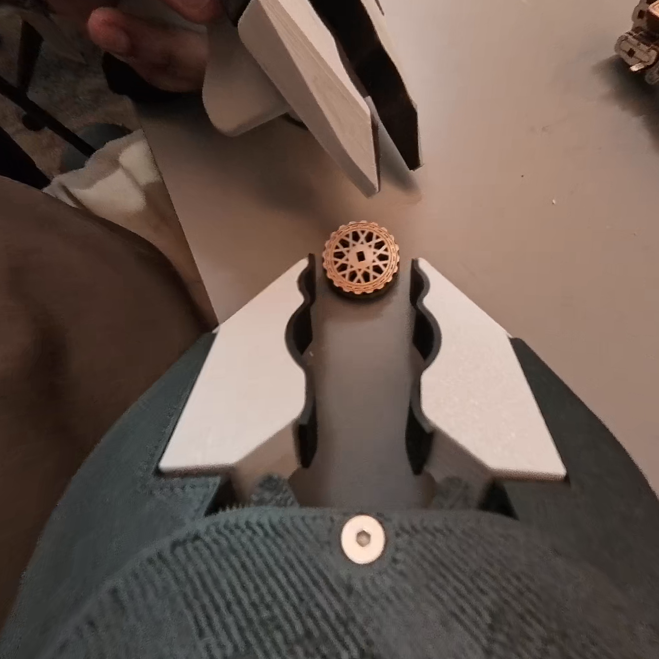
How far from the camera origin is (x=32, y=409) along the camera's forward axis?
0.462ft

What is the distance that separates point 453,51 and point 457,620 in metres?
0.23

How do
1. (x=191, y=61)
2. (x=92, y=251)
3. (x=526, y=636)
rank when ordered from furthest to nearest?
(x=92, y=251)
(x=191, y=61)
(x=526, y=636)

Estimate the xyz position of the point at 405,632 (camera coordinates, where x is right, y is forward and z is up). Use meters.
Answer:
(0.009, 0.045, -0.035)

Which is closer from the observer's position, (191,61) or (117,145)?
(191,61)

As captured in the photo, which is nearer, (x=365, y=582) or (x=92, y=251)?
(x=365, y=582)

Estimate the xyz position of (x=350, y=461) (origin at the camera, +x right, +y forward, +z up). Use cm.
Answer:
(1.0, 15.3, -5.2)

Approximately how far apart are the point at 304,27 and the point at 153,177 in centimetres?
22.0

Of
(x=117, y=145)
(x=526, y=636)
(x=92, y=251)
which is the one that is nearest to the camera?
(x=526, y=636)

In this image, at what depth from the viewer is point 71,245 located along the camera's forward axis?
17.4 centimetres

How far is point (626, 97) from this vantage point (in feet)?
0.50

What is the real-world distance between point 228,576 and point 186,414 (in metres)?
0.03

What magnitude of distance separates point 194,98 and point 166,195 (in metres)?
0.10

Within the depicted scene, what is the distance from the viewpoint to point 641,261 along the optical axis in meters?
0.14

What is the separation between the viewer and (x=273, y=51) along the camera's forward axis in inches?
3.92

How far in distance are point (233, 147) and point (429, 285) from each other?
133 millimetres

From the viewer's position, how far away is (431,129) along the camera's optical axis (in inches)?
6.54

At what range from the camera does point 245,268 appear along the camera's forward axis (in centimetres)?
17.1

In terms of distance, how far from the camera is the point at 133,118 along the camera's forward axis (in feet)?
3.40

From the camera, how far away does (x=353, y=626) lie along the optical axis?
0.152 ft

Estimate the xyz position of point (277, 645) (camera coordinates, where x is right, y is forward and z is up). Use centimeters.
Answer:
(-0.5, 4.6, -3.5)

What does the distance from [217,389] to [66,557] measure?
33 millimetres
